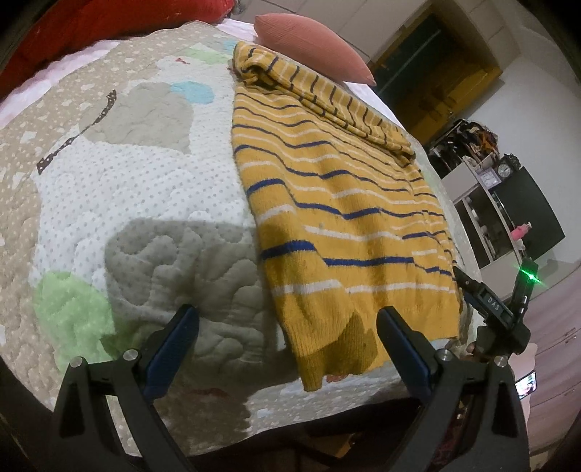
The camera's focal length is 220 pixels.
Query: What's the depth of the quilted bedspread located at (127, 203) in this frame?
1: 47 mm
2: 11 mm
3: 23 mm
4: 96 mm
Result: 4
Query: Which is closer to the camera if you compare the spot at (129, 102) and the spot at (173, 272)?
1: the spot at (129, 102)
2: the spot at (173, 272)
Result: 2
Query: Is the yellow striped sweater located at (341, 218) nearer the camera than the spot at (227, 167), or is it the reverse?
1: the yellow striped sweater located at (341, 218)
2: the spot at (227, 167)
Result: 2
Query: I want to know how far the spot at (217, 99) is from the camera.
1: 197 mm
2: 878 mm
3: 416 mm
4: 93 mm
Result: 1
Query: Tell me the distance from the viewpoint to the spot at (196, 141).
1: 103 mm
2: 203 mm
3: 145 mm
4: 285 mm
Result: 3
Query: Depth to the spot at (416, 220), please.
1: 135 mm
2: 224 mm
Result: 2
Query: Depth to the spot at (445, 113), please.
1: 212 mm
2: 2041 mm
3: 960 mm
4: 452 mm
Result: 2
